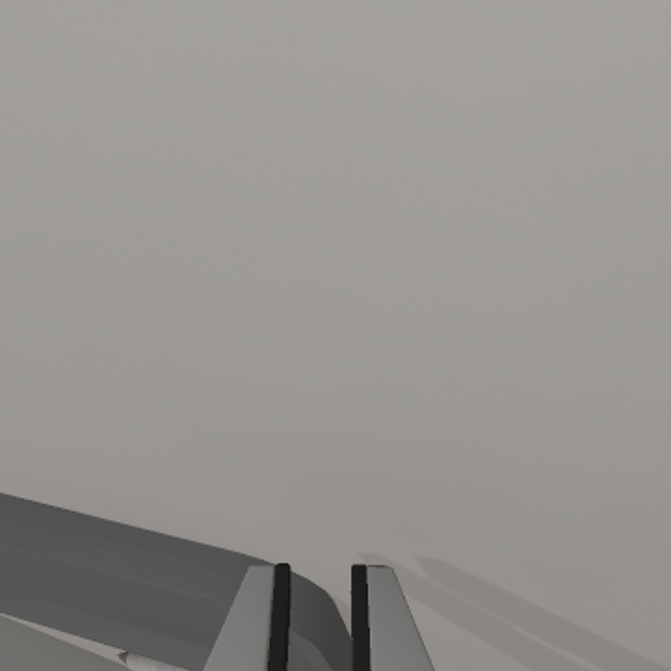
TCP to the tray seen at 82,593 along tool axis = 0.071 m
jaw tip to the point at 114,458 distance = 0.040 m
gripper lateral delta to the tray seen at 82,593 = left 0.074 m
